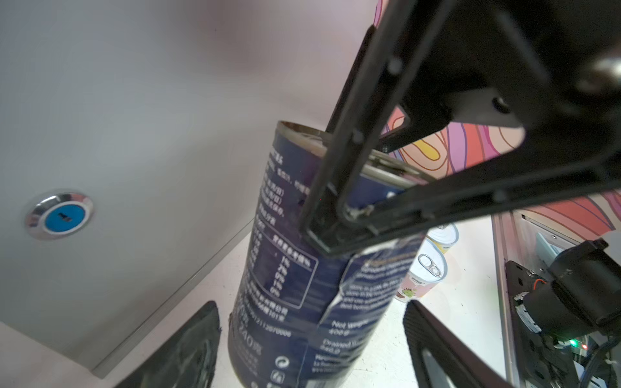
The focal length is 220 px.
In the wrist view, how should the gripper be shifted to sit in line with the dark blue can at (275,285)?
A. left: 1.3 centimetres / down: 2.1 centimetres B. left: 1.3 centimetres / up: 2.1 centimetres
B.
